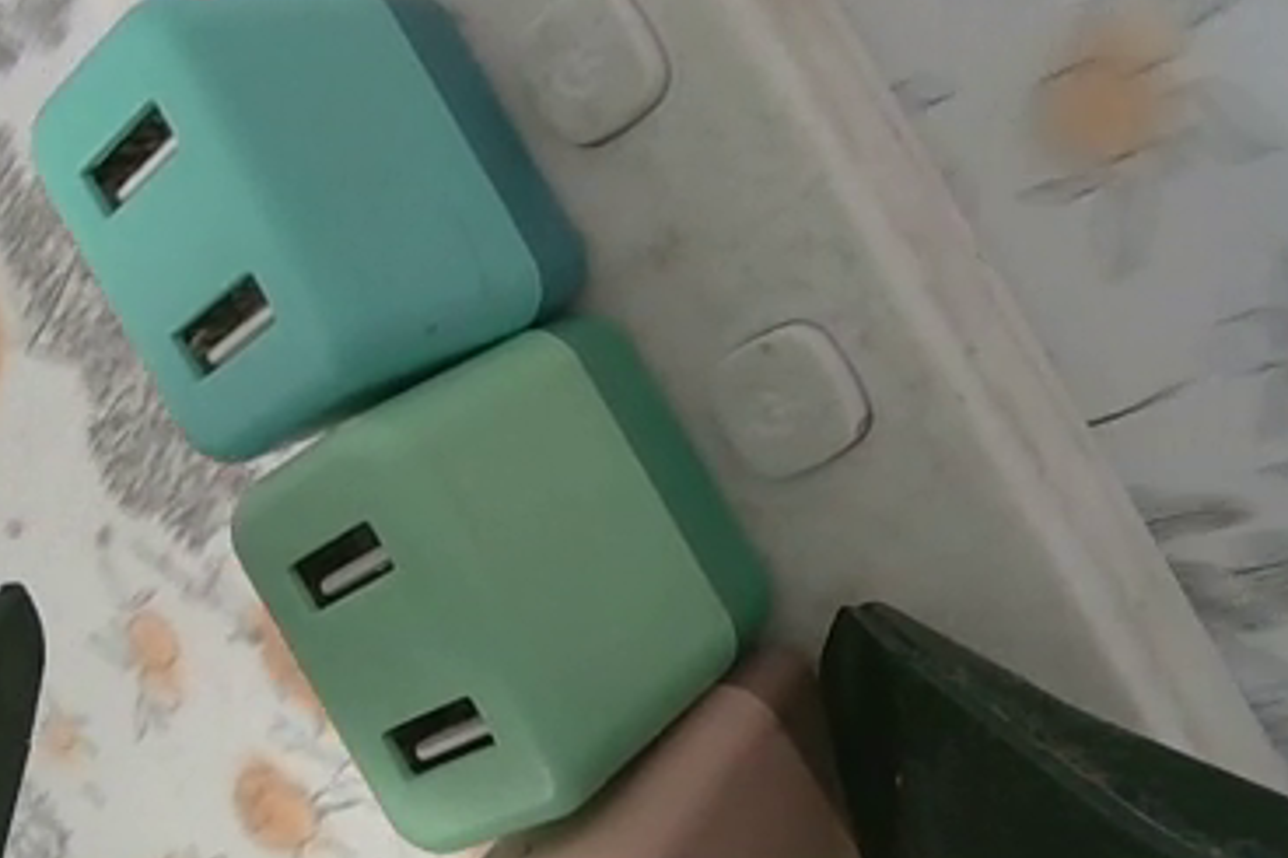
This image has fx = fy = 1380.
[request] Pretend the robot grabs the teal plug seen at (299, 215) and brings it to the white power strip. Does the gripper carry it left or right in the frame?
[reply] Right
[request] Which side of the white power strip is the green plug seen at (488, 583) on in the image, left or right?
[reply] Left
[request] Ignoring horizontal offset, is the white power strip down or up from the green plug seen at (488, 583) in the frame?
[reply] Up
[request] Is the green plug seen at (488, 583) wider than a width of 10 cm? (yes/no)
[reply] No
